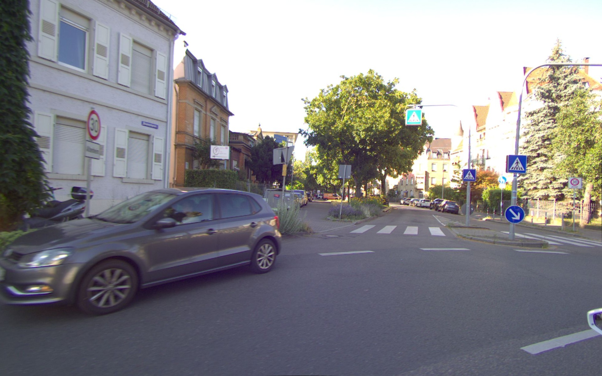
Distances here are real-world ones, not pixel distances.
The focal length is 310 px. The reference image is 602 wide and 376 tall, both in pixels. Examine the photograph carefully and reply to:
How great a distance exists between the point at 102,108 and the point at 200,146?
8.87 m

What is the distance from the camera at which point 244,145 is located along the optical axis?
105ft

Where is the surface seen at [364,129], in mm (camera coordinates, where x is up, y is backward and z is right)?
(4369, -23121, 4555)

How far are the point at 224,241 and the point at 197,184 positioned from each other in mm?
15076

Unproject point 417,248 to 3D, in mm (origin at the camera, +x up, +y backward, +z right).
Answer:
(-1580, -8746, 3247)

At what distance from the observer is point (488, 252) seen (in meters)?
8.53

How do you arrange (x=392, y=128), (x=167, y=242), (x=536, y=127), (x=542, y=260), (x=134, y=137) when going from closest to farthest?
(x=167, y=242) → (x=542, y=260) → (x=134, y=137) → (x=392, y=128) → (x=536, y=127)

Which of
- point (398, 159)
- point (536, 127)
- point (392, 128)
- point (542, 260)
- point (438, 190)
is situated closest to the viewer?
point (542, 260)

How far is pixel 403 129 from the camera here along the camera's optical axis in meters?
24.4

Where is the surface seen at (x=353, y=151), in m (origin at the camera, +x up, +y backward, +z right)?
(3.09, -25.79, 4.22)

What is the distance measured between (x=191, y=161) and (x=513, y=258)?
60.2 feet

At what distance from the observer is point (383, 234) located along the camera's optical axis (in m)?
11.8

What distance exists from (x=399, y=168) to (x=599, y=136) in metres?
17.2

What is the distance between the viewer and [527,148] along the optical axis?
26227 millimetres

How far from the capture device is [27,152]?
587 centimetres

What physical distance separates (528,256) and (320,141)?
1911cm

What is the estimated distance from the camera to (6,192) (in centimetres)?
537

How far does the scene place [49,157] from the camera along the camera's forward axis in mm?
10220

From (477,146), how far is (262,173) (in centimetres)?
4166

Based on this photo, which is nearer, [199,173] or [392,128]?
[199,173]

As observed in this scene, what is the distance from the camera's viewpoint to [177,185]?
19.9m

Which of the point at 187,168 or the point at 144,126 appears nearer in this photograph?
the point at 144,126

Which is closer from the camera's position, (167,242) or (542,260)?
(167,242)
